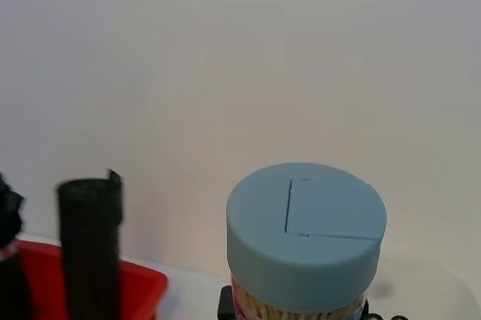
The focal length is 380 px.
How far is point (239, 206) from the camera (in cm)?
10.2
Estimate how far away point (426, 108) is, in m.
0.347
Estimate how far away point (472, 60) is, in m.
0.324
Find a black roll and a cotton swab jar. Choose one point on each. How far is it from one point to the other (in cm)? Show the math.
Black roll: pixel (88, 202), depth ≈ 27.9 cm
Cotton swab jar: pixel (307, 223), depth ≈ 9.6 cm
Gap in the image plane ≈ 15.0 cm
Depth gap = 27.9 - 9.6 = 18.3 cm
Distance = sqrt(gap in the image plane^2 + depth gap^2) = sqrt(15.0^2 + 18.3^2) = 23.7 cm
